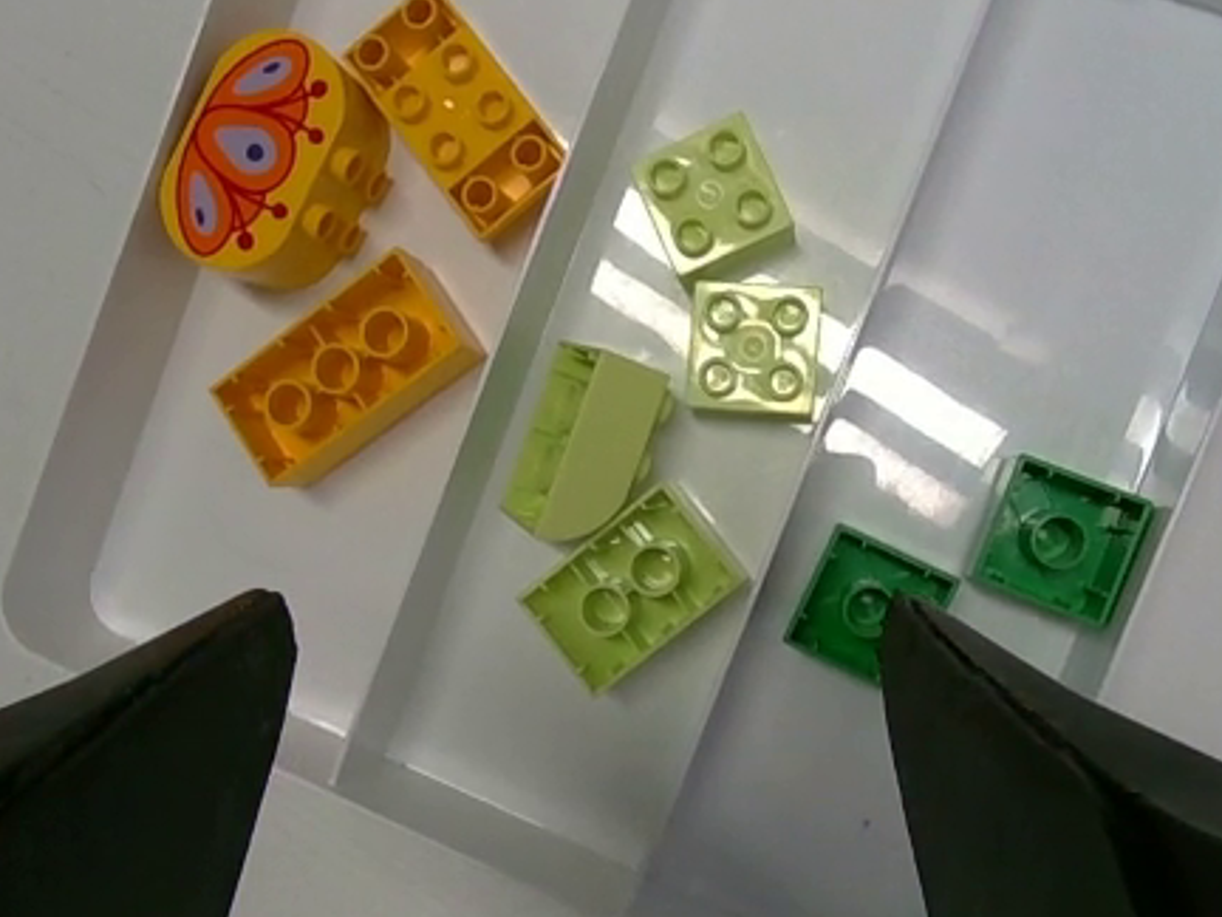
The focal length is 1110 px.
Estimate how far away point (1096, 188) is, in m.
0.276
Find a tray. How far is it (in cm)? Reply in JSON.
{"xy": [1048, 142], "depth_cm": 27.8}
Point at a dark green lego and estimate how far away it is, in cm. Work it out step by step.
Pixel: (861, 573)
Edge pixels: (844, 667), (899, 552)
Size in pixels = sqrt((899 - 844)^2 + (667 - 552)^2) = 127 px
True size: about 3.1 cm
Distance = focal length * true size / size in pixels = 1110 * 3.1 / 127 = 27.1 cm
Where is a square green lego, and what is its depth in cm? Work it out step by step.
Pixel: (708, 185)
Edge pixels: (685, 139), (739, 258)
Size in pixels = sqrt((739 - 685)^2 + (258 - 139)^2) = 131 px
True size: about 3.2 cm
Distance = focal length * true size / size in pixels = 1110 * 3.2 / 131 = 27.1 cm
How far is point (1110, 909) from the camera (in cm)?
8.2
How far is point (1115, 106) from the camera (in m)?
0.275
